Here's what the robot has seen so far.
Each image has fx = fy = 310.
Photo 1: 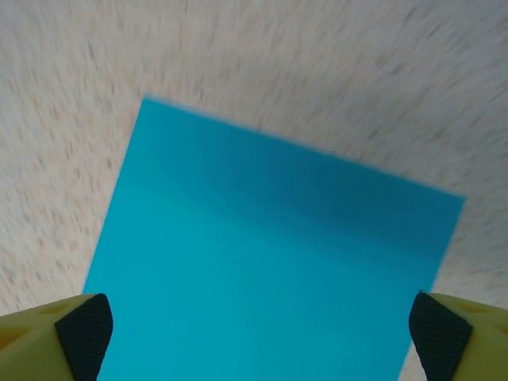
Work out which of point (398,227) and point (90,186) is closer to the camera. Point (398,227).
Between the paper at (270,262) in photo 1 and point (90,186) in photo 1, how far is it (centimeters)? Roughly 12.5 centimetres.
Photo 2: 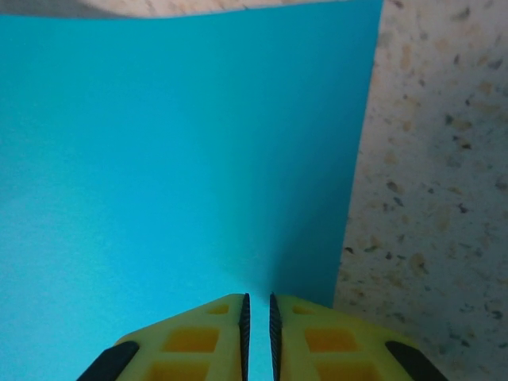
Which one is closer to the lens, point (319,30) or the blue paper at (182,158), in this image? Point (319,30).
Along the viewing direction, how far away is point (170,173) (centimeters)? Roughly 10.7 centimetres.
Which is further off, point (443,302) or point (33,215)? Point (33,215).
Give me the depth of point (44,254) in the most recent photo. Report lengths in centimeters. Roughly 14.3 centimetres.
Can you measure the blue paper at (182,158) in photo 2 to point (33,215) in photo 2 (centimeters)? Roughly 8.7 centimetres.
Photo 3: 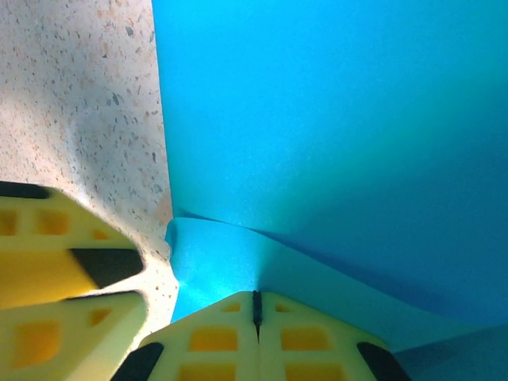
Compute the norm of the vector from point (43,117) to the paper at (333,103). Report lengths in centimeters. Roughly 17.4 centimetres.
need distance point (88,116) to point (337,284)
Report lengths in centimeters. Roughly 12.6 centimetres.
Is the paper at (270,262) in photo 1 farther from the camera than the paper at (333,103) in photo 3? Yes.
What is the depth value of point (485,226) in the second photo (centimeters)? Roughly 6.5 centimetres.
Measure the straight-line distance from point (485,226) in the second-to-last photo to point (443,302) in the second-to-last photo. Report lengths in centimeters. Roughly 2.1 centimetres.
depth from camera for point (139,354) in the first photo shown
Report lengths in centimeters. Roughly 19.4 centimetres.
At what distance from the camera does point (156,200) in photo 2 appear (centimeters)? Roughly 11.3 centimetres.
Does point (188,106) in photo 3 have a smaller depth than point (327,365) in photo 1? Yes.
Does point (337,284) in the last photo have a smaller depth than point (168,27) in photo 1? Yes.
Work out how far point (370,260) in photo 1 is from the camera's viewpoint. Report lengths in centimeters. Roughly 17.4 centimetres.
